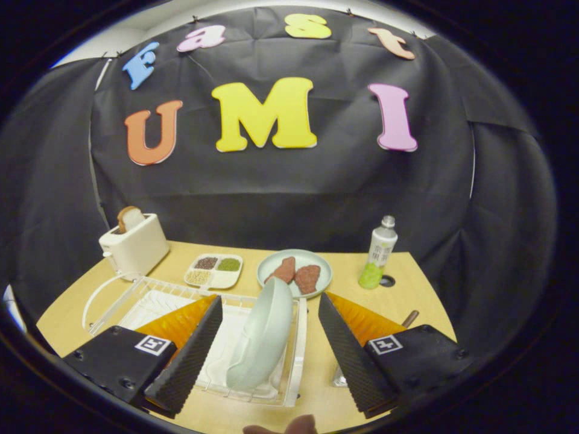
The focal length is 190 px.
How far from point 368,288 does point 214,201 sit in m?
0.612

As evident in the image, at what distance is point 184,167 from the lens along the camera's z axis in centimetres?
63.1

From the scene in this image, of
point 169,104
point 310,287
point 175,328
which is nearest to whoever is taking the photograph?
point 175,328

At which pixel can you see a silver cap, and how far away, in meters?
[388,221], 0.393 meters

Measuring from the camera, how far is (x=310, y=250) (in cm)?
75.0

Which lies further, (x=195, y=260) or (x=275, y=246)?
(x=275, y=246)

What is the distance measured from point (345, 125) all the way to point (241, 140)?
362 millimetres

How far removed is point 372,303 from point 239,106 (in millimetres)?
779

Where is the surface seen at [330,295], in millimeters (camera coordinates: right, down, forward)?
(33, 70, 138)

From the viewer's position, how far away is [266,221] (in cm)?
71.1

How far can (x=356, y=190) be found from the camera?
25.83 inches

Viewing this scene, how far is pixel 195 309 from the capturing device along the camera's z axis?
0.108 m

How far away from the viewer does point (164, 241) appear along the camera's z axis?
0.579 metres

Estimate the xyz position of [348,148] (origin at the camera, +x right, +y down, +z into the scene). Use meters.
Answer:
(0.204, -0.266, 0.603)

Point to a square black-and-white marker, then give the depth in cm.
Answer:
(152, 345), 5.0 cm

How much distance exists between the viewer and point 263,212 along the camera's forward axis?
69.8 cm

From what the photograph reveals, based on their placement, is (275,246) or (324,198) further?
(275,246)

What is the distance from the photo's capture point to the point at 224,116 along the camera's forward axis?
559 millimetres

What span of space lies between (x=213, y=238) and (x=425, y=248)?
3.087 feet
